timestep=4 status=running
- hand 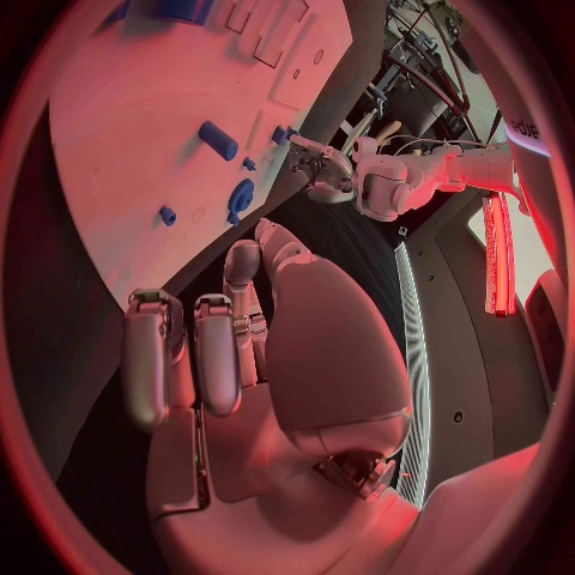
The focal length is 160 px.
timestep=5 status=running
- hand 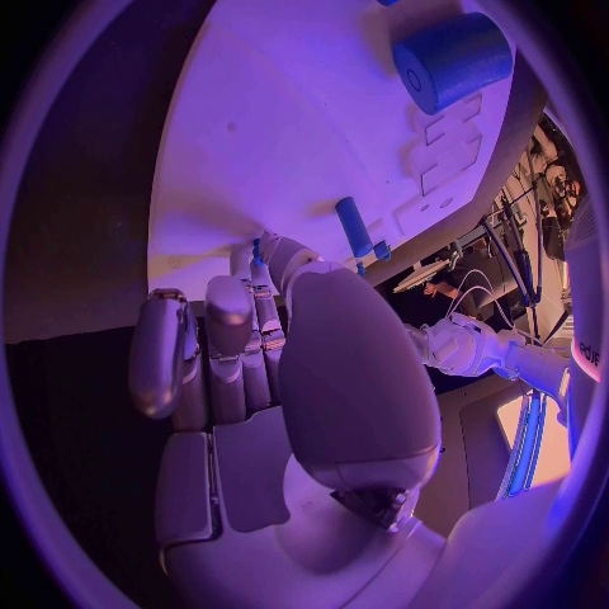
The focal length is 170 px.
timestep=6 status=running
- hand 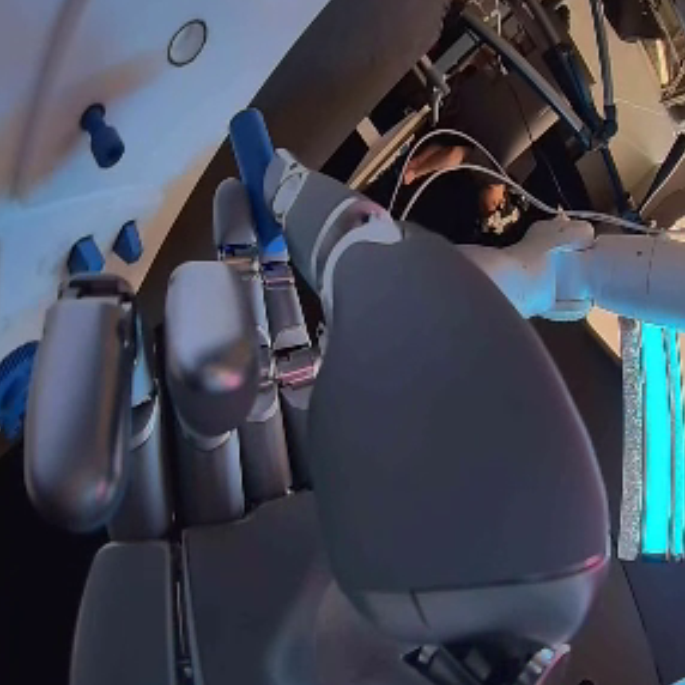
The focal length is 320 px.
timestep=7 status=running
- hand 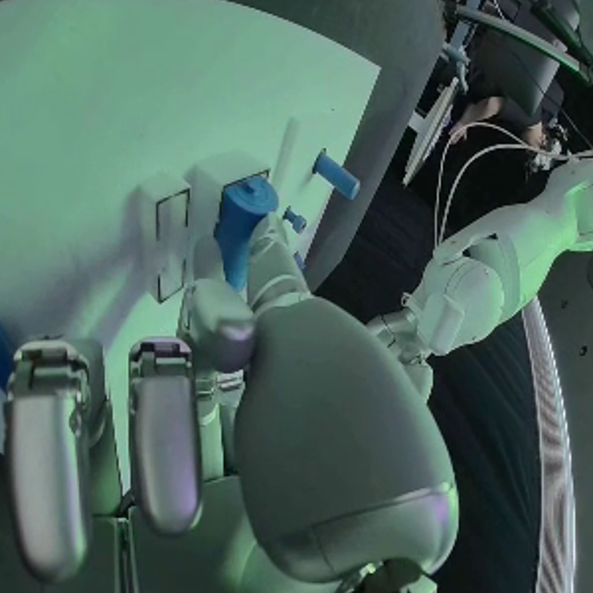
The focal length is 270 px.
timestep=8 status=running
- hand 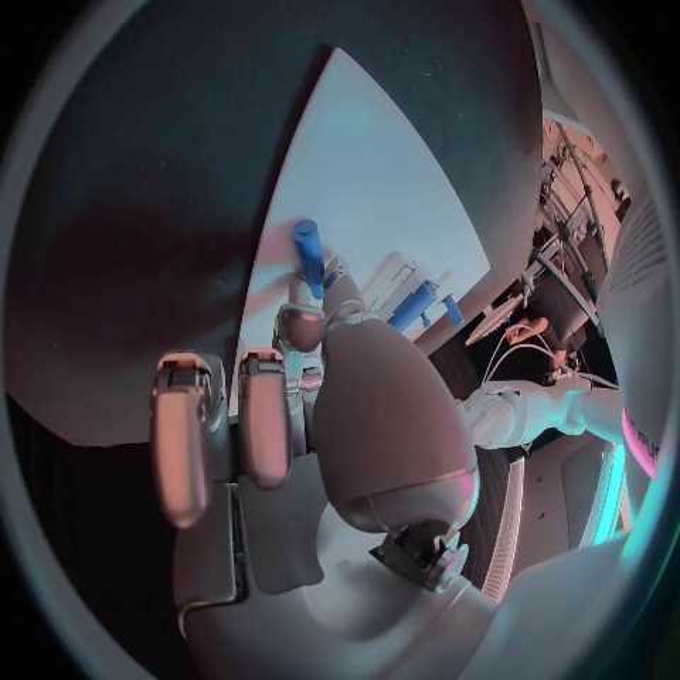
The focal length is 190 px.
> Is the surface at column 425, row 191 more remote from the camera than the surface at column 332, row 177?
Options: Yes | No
Yes
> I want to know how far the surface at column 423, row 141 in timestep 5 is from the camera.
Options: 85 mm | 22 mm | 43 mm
85 mm
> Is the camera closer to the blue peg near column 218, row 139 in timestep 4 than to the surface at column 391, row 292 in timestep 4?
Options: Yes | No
Yes
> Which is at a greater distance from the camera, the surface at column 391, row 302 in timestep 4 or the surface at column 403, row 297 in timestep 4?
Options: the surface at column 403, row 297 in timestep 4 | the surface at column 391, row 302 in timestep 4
the surface at column 403, row 297 in timestep 4
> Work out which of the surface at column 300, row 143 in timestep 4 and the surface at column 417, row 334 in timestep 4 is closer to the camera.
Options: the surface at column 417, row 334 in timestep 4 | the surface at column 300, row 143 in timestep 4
the surface at column 300, row 143 in timestep 4
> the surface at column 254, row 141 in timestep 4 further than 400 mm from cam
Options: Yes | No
No
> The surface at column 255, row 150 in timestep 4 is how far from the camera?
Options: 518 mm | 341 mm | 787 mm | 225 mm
225 mm
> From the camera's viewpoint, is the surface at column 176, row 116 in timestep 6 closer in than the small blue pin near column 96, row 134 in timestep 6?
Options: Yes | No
No
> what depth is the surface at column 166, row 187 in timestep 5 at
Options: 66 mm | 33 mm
66 mm
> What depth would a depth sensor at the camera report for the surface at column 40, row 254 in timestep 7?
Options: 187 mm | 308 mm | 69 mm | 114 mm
69 mm
